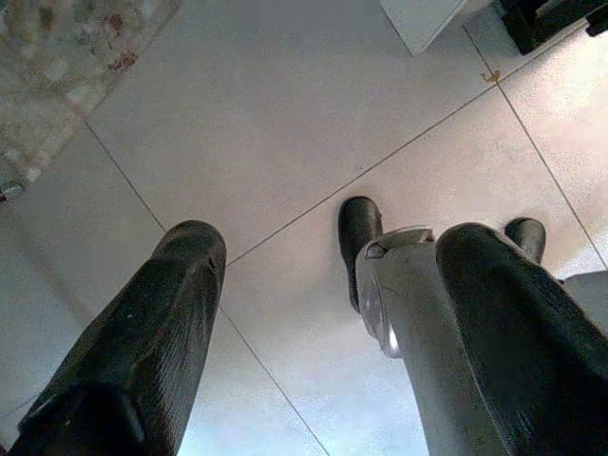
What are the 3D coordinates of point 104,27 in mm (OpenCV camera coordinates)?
(-308, -304, 586)

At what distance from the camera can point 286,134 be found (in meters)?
0.60

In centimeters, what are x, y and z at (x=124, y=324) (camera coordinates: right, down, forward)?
(-2.9, 1.5, 6.1)

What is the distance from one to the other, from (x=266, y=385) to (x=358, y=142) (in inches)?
17.45

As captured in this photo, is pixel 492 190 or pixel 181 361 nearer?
pixel 181 361

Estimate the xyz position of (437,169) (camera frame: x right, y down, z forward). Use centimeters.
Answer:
(20.4, -8.9, 60.3)

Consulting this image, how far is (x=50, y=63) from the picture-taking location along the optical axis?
0.60 m

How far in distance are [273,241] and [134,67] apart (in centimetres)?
34.9

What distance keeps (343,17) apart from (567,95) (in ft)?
1.16

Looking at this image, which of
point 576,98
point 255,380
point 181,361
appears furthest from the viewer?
point 255,380

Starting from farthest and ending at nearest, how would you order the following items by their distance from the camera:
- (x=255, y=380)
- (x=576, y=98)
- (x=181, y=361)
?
1. (x=255, y=380)
2. (x=576, y=98)
3. (x=181, y=361)

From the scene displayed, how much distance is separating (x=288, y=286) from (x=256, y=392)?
0.672 ft

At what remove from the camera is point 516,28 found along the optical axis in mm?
549

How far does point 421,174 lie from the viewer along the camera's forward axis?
605 millimetres

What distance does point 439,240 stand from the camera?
107 mm

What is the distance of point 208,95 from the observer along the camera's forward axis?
1.985 feet

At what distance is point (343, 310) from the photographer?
2.125 feet

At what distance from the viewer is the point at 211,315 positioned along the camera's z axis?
0.295 ft

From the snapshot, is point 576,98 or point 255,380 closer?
point 576,98

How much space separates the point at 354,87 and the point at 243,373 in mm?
510

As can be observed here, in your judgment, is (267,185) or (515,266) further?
(267,185)

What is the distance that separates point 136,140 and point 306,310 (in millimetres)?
396

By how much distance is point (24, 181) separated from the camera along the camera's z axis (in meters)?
0.65
